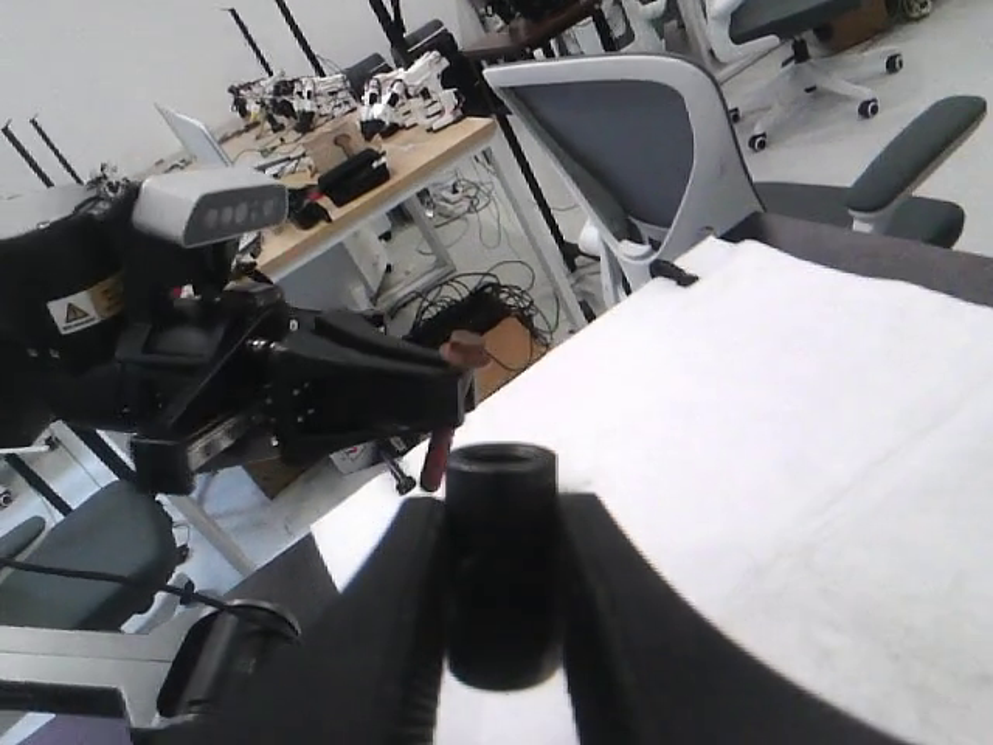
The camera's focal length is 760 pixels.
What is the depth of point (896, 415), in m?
0.604
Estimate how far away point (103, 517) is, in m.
1.793
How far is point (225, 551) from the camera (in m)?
2.087
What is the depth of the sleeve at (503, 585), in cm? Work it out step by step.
Physical size ≈ 3.5 cm
Edges: (503, 443), (503, 691)
Size in pixels = 691 - 443 = 248 px
Distance from the camera = focal length * physical size / size in pixels = 760 * 3.5 / 248 = 10.7 cm
